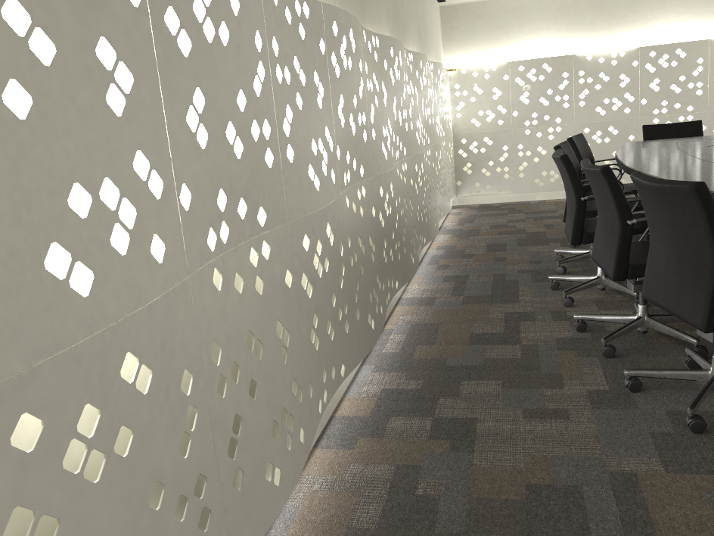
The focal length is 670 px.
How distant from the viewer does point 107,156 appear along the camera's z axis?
1018 millimetres

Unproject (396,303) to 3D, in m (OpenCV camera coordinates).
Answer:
(0.22, 0.19, 3.72)

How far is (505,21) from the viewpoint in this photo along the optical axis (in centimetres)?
669

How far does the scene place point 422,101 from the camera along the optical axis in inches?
185

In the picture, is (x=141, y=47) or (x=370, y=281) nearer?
(x=141, y=47)

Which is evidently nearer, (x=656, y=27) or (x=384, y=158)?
(x=384, y=158)

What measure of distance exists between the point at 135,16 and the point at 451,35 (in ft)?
20.2

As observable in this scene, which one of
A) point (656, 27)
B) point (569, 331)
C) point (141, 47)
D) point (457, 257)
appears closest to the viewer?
point (141, 47)

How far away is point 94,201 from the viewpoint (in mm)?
975

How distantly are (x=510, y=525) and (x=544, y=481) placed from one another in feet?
0.77

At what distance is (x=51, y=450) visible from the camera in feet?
2.84

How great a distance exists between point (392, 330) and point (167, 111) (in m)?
2.19

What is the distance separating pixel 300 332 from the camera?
6.24 feet

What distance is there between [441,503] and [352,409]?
677 millimetres

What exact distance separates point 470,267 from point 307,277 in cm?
257

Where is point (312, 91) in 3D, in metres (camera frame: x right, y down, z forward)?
(-0.14, -0.56, 2.12)

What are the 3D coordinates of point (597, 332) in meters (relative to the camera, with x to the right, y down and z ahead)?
(1.06, 0.28, 2.97)

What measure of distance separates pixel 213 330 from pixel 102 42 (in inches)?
22.9

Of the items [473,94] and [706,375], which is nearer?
[706,375]

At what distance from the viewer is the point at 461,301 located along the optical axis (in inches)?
143

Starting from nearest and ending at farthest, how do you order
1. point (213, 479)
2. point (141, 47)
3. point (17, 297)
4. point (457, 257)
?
point (17, 297) < point (141, 47) < point (213, 479) < point (457, 257)

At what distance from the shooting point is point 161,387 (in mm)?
1137

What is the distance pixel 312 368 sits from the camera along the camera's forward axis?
201cm
